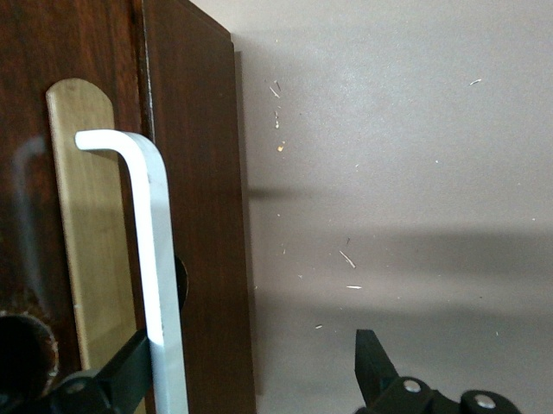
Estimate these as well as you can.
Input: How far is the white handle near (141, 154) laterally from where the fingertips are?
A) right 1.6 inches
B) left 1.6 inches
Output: B
